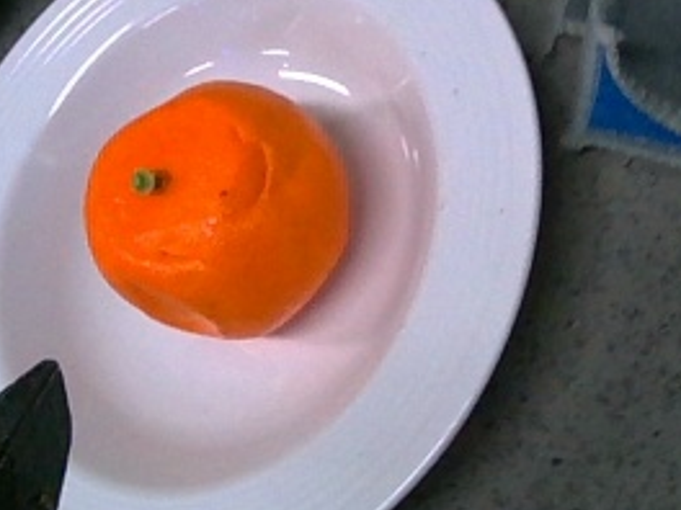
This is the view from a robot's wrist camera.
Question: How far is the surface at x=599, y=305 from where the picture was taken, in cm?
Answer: 27.6 centimeters.

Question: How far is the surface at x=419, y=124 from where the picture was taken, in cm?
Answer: 29.7 centimeters.

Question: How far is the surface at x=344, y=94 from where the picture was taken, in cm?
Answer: 32.9 centimeters.

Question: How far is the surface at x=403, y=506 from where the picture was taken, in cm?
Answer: 28.6 centimeters.

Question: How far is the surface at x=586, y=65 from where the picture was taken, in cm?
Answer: 29.2 centimeters.

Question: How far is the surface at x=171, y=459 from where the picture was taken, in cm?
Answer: 30.1 centimeters.

